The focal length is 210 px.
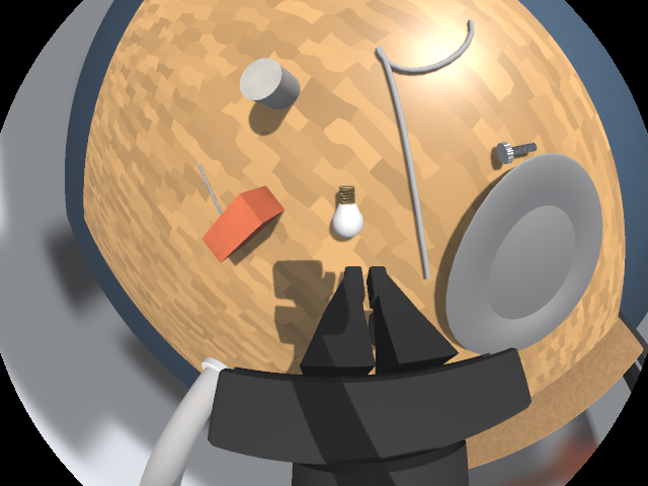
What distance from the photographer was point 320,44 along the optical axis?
13.3cm

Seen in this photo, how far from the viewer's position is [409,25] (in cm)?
10.7

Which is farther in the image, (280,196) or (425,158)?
(280,196)

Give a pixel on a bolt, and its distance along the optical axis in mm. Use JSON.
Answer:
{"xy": [507, 152], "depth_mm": 117}

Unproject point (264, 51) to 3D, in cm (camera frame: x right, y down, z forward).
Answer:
(-5.8, -18.9, 14.3)

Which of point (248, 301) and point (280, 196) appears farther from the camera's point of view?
point (248, 301)

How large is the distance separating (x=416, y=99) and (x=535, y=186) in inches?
5.39

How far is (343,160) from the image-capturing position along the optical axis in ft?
0.568

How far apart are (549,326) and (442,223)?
0.246m

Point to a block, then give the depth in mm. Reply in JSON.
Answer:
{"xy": [242, 222], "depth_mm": 167}

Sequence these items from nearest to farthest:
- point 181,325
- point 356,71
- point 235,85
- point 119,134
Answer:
point 356,71 → point 235,85 → point 119,134 → point 181,325

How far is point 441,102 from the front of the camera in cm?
13.2

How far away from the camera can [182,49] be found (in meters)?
0.149

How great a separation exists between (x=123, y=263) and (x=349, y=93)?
1.911 feet

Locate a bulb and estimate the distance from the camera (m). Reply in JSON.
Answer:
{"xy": [347, 214], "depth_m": 0.167}

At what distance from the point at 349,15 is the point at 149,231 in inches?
15.92

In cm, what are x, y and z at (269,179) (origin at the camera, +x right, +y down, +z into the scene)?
(-5.2, -6.1, 19.5)

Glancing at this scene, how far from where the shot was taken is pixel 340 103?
0.506ft

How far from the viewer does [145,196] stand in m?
0.250

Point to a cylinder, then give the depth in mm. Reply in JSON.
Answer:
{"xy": [269, 84], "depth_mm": 123}

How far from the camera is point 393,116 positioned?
0.488 feet

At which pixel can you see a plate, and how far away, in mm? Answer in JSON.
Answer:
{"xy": [525, 256], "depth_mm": 154}

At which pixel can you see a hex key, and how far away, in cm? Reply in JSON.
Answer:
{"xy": [210, 188], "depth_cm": 21.2}
